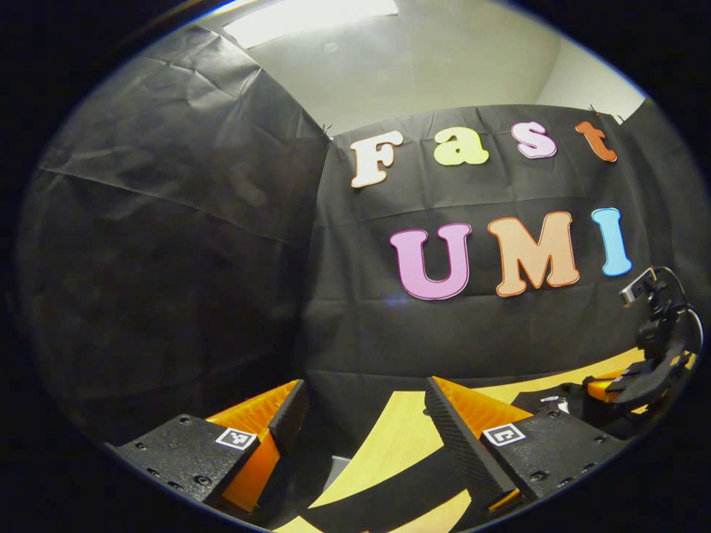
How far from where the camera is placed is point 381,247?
2.962 ft

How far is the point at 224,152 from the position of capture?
17.70 inches

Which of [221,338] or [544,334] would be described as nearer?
[221,338]

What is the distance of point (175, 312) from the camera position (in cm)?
33.8

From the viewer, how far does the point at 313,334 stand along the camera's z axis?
91.2 centimetres

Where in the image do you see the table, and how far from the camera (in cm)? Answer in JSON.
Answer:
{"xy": [395, 437], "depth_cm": 37.7}

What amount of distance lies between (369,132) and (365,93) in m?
1.132

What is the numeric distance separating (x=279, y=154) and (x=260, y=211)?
0.268 m

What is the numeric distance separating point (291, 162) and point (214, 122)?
40.7cm

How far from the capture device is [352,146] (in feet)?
3.460

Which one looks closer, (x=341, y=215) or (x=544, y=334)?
(x=544, y=334)

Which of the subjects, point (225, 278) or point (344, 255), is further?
point (344, 255)

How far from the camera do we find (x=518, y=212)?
657 millimetres

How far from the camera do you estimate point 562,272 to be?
0.566 m

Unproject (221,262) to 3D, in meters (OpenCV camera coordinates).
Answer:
(-0.309, -0.011, 0.479)

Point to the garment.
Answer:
(388, 503)

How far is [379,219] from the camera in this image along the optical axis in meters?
0.924

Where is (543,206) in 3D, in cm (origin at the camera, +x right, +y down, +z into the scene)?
(66.3, -24.4, 60.4)

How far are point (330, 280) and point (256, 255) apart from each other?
0.390m
